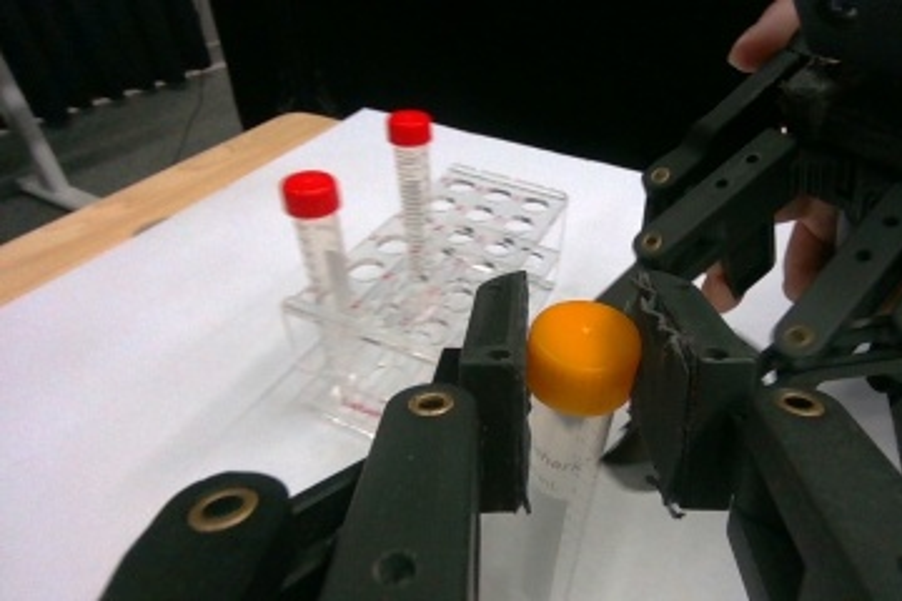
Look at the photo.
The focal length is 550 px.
Question: Who's closer to the camera, the red cap at x=311, y=191 or the orange cap at x=585, y=344?
Answer: The orange cap.

Question: The red cap at x=311, y=191: how wide? No need to be exact.
Answer: 2 cm.

